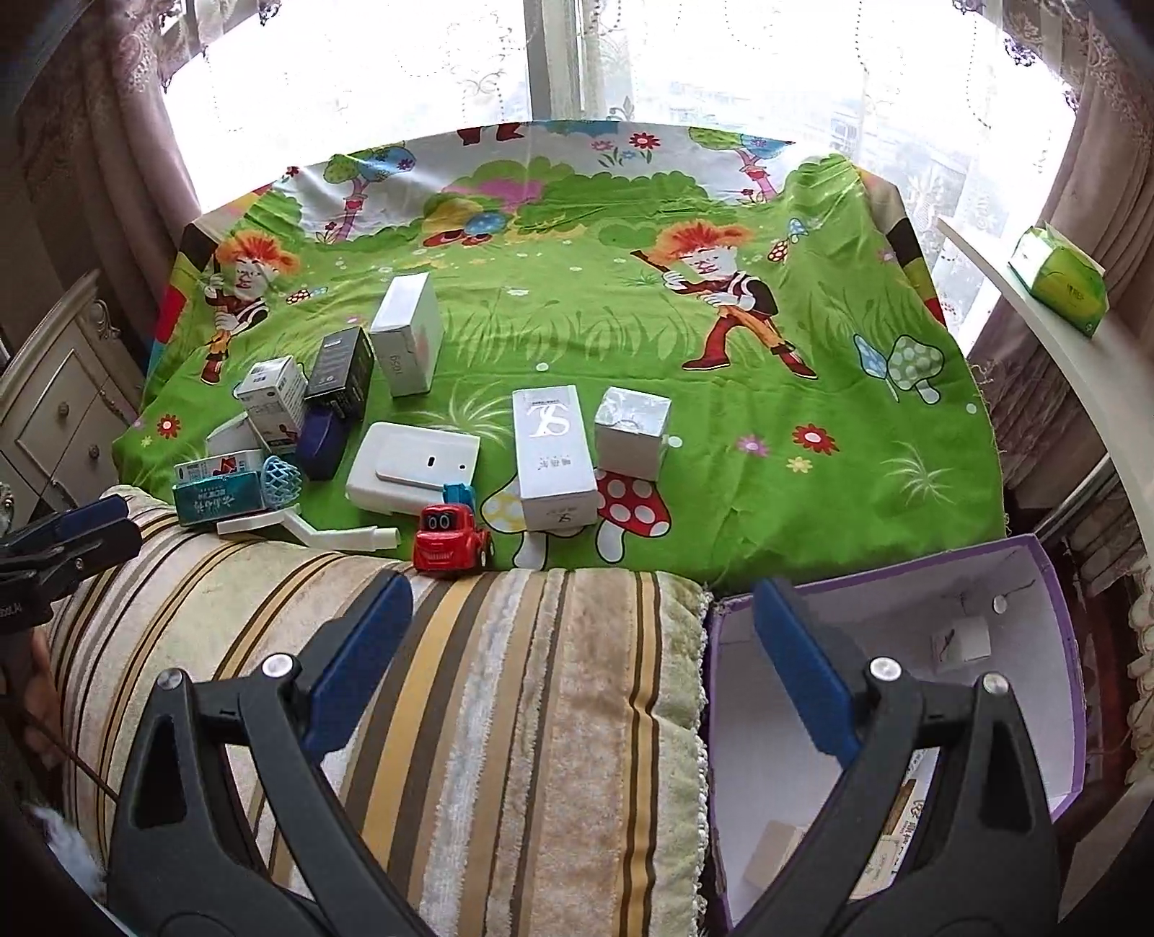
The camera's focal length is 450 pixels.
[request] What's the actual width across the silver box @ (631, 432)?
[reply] 1.6 in
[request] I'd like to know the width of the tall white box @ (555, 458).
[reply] 1.6 in
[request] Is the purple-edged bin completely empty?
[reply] No, there are a few items inside it.
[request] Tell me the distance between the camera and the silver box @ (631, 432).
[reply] 9.8 in
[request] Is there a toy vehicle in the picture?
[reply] Yes, there is a small red toy vehicle with cartoon eyes.
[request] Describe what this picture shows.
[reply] A gripper with blue-padded jaws faces a green cartoon-print cloth holding assorted boxes and a red toy truck, with a striped cushion and a purple-edged bin in front and a bright window behind.
